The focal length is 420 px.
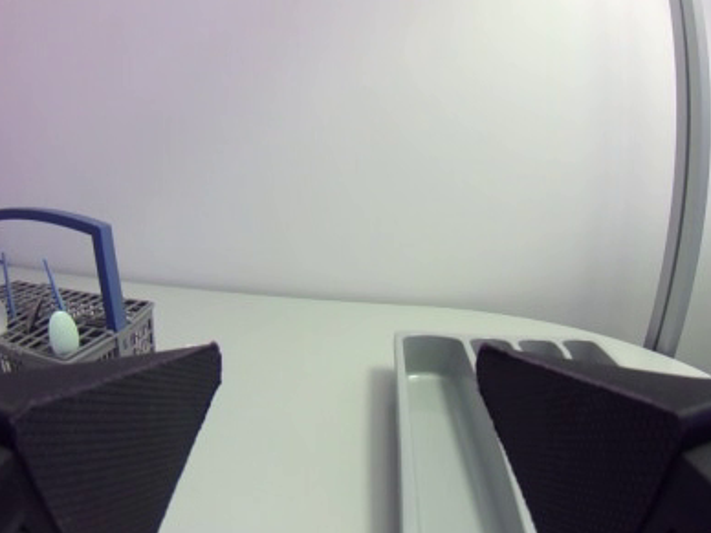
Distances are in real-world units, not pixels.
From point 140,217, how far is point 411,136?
0.580 m

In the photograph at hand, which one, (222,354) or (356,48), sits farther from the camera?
(356,48)

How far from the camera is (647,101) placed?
0.712 metres

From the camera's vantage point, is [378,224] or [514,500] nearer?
[514,500]

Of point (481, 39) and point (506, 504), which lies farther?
point (481, 39)

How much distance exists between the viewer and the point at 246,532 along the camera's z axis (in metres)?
0.255

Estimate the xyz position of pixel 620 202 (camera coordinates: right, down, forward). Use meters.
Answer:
(0.576, -0.134, 0.769)

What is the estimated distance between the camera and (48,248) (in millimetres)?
813

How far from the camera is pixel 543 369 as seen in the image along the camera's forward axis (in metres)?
0.073

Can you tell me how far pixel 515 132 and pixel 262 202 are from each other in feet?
1.686

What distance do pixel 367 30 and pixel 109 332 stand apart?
2.244 ft

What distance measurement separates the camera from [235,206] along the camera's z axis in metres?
0.788

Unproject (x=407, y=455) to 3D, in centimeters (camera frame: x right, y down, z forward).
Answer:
(4.0, 14.7, 29.9)

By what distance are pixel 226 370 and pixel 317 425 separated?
16.1 cm

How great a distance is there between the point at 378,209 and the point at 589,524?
74.9 cm

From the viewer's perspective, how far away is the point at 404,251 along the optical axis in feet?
2.641

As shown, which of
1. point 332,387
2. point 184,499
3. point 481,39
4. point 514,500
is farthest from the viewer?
point 481,39

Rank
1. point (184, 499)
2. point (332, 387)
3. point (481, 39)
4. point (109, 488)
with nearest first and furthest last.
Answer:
point (109, 488) → point (184, 499) → point (332, 387) → point (481, 39)

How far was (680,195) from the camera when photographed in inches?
21.56

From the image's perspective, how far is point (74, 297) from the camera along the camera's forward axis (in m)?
0.367

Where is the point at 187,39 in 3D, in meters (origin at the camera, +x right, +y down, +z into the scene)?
(-0.342, -0.458, 0.707)

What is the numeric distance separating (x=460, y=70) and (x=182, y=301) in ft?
2.255

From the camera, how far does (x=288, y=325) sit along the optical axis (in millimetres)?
665
